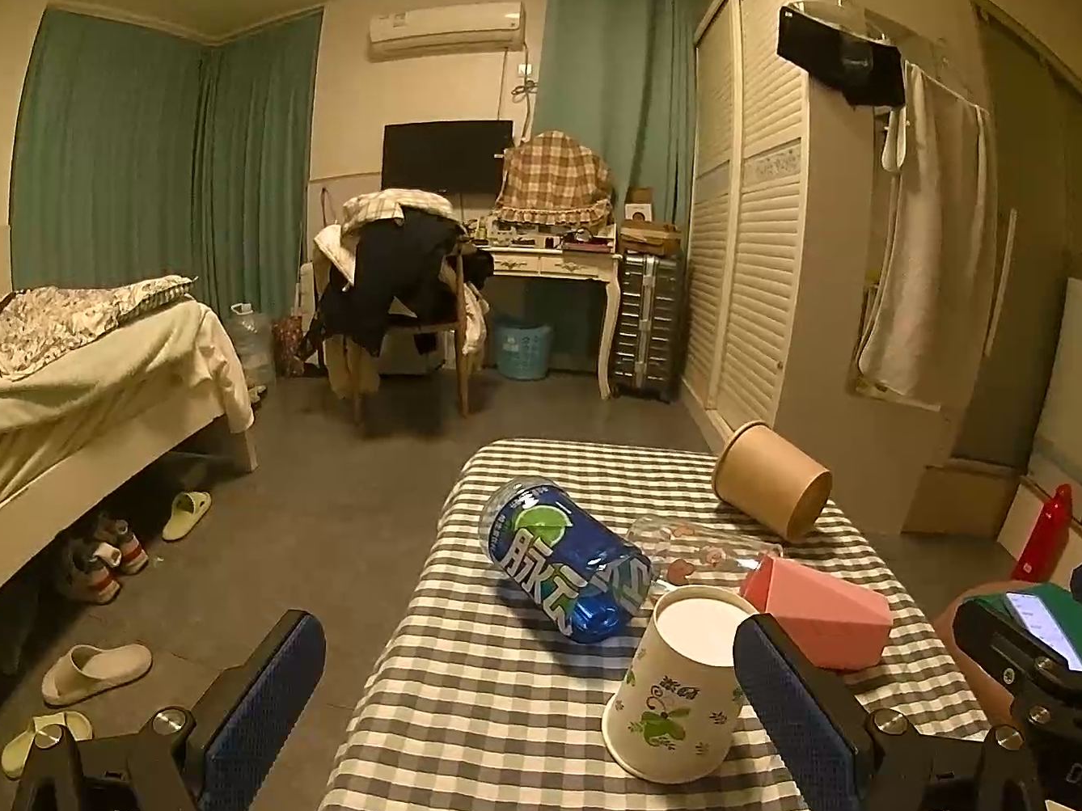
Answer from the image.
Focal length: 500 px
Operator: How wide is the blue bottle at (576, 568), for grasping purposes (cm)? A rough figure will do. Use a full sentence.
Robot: The estimated width of the blue bottle at (576, 568) is 6 cm.
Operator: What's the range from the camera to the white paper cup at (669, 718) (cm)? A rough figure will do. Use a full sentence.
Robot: From the viewpoint of this photo, the white paper cup at (669, 718) is 19 cm away.
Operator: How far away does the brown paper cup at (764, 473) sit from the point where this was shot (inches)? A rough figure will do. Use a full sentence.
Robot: Relative to the camera, the brown paper cup at (764, 473) sits at a depth of 16 in.
